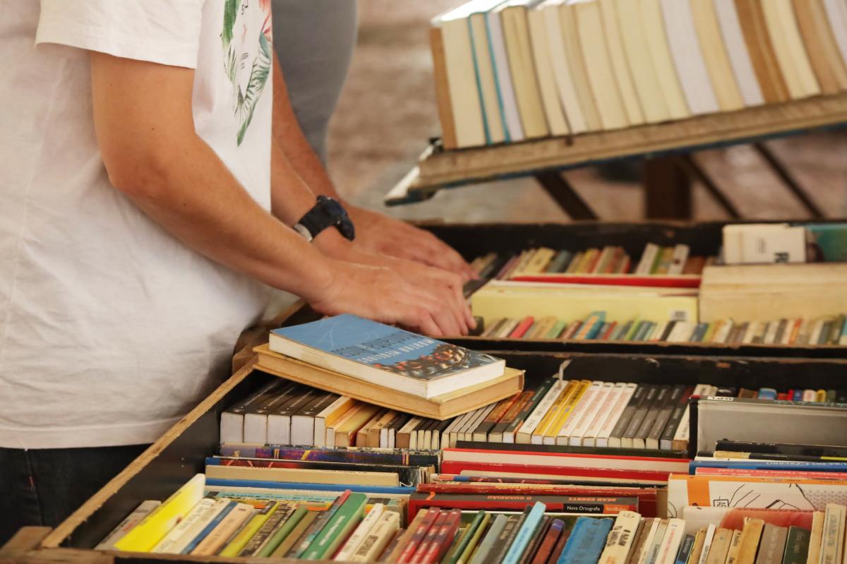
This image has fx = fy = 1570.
End to end, the red book @ (550,490) spans about 22 centimeters.
The span of the red-spined book @ (568,460) along its longest direction is 24 centimeters.
